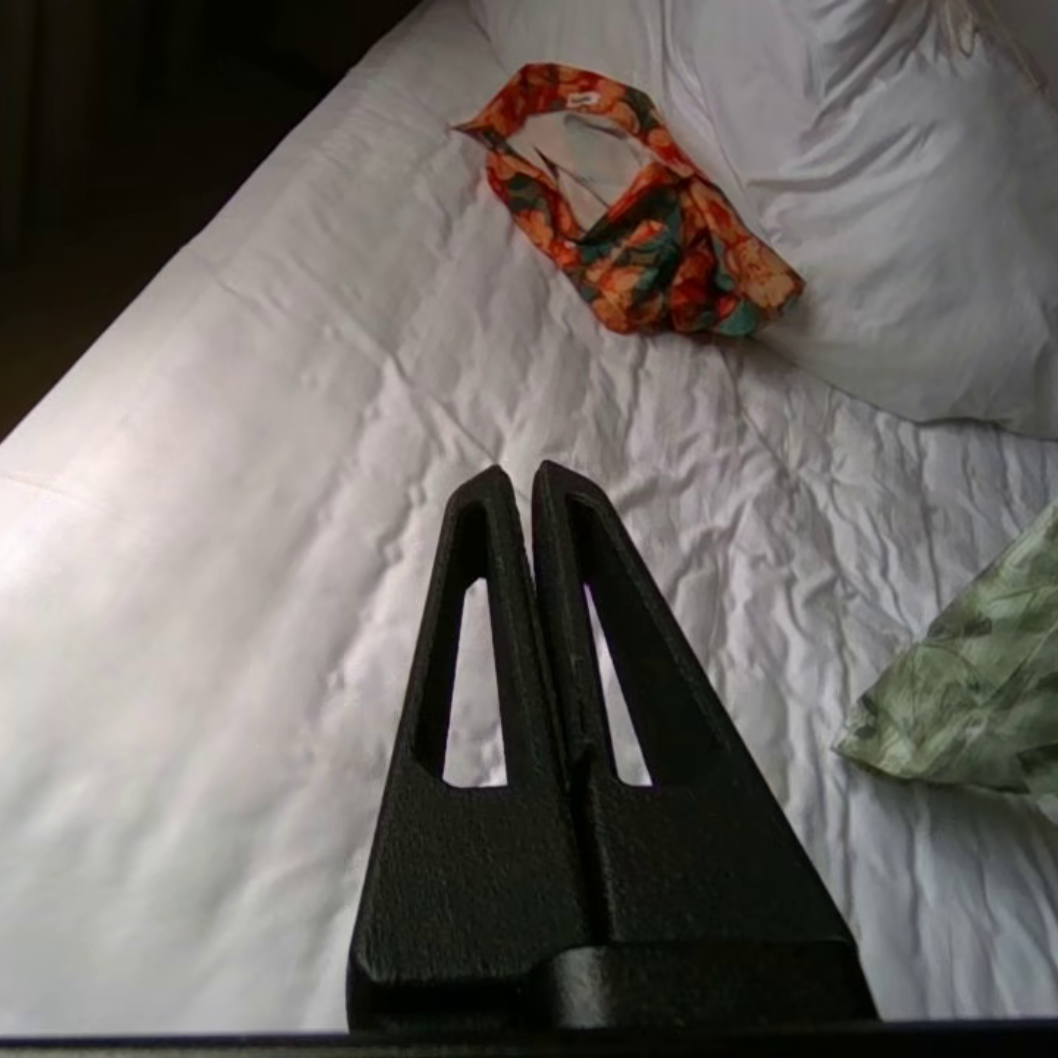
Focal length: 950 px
Question: Between the pillow and the orange patterned garment, what's the distance?
Answer: ~0.309 meters

Question: Is the orange patterned garment small enough across to fit a 0.46 meters opening?
Answer: Yes.

Question: Depth to the orange patterned garment, please.
Answer: Around 1.053 meters.

